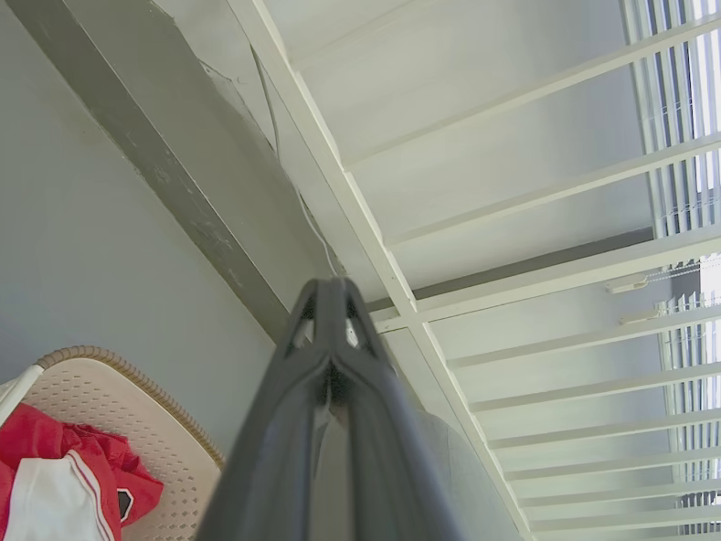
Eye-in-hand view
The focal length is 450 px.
range to the spot at <636, 69>	792mm
distance camera to the spot at <422, 273>	1258mm
the spot at <105, 341> depth from viewpoint	531mm
nearer the camera, the spot at <158, 231> or the spot at <404, 40>	the spot at <158, 231>
measured distance the spot at <158, 231> to the spot at <105, 341>	207mm
camera depth of the spot at <528, 269>	1211mm
